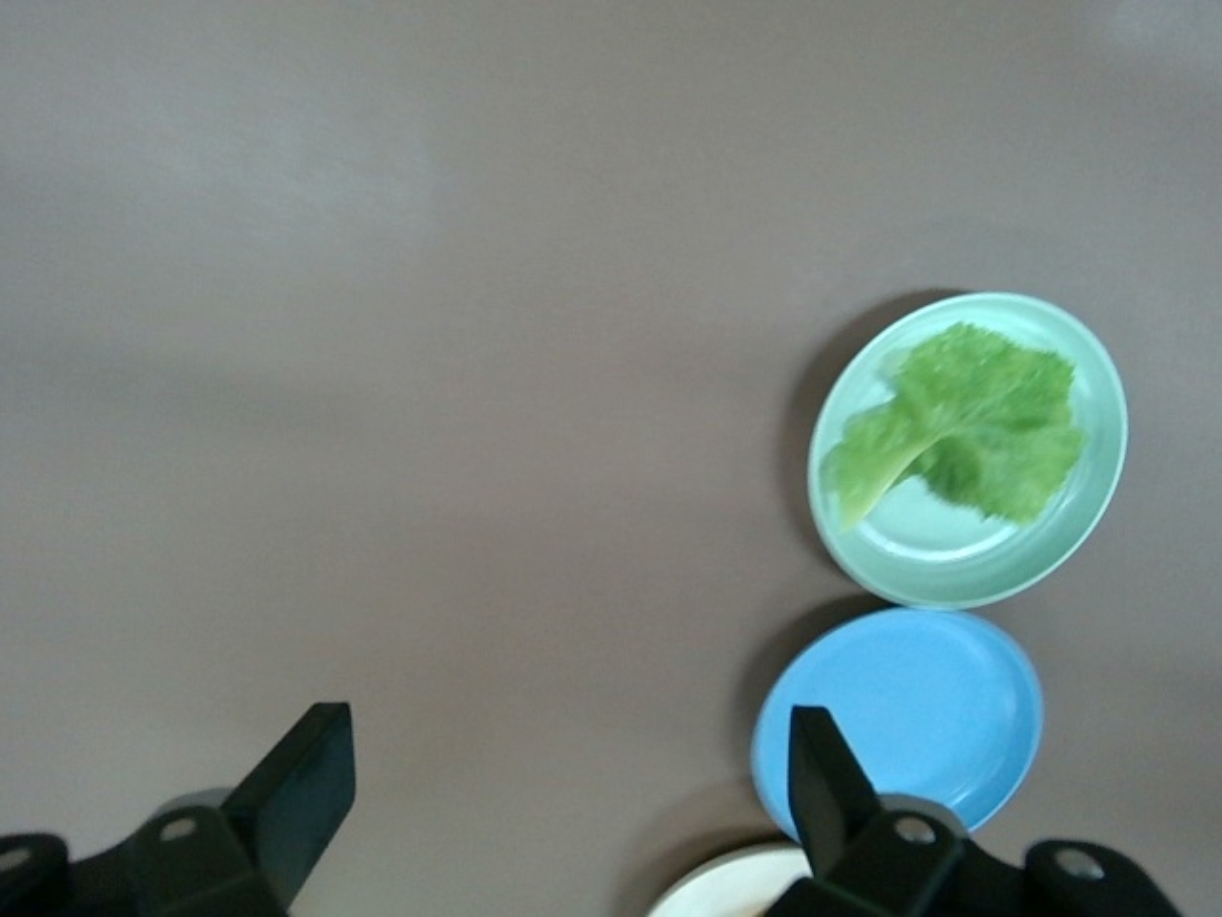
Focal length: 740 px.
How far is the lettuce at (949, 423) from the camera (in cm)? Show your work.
Physical size ≈ 14.2 cm
Edge pixels: (847, 427), (1072, 420)
Apparent size = √((1072 - 847)² + (427 - 420)²) = 225 px
Distance from the camera = focal length × physical size / apparent size = 740 × 14.2 / 225 = 46.7 cm
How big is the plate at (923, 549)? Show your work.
Physical size ≈ 20.0 cm
Edge pixels: (846, 572), (1087, 331)
Apparent size = √((1087 - 846)² + (572 - 331)²) = 341 px
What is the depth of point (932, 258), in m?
0.44
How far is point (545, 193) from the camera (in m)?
0.42
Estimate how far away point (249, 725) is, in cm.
49.8
